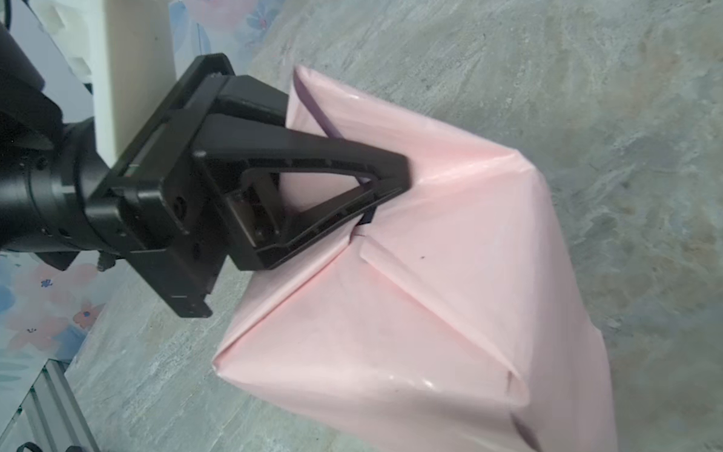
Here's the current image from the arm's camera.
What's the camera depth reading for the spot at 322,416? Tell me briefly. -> Roughly 149mm from the viewpoint.
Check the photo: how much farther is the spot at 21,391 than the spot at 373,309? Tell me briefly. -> 475mm, approximately.
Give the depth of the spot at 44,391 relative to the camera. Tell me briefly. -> Maybe 588mm.
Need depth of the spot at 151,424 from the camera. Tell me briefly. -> Looks like 413mm.
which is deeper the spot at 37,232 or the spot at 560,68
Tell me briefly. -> The spot at 560,68, by depth.
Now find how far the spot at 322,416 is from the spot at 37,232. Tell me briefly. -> Close to 146mm.
